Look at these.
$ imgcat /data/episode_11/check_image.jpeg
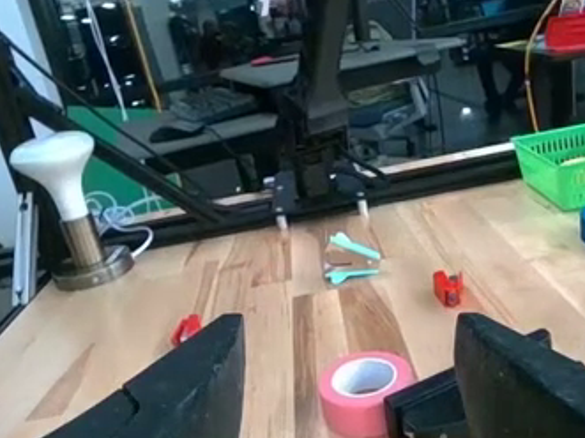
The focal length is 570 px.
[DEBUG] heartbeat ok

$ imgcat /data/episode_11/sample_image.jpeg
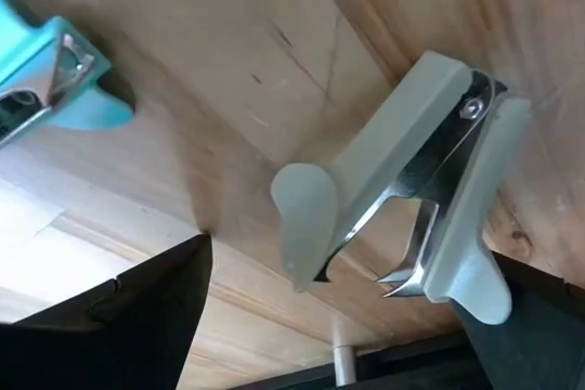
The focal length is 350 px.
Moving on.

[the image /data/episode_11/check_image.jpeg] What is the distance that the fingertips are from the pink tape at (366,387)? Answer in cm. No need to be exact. Roughly 27 cm
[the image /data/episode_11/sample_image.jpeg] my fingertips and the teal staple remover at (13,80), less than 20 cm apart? Yes
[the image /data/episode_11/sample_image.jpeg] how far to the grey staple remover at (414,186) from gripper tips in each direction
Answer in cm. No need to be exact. Right by 1 cm; up by 3 cm; back by 3 cm
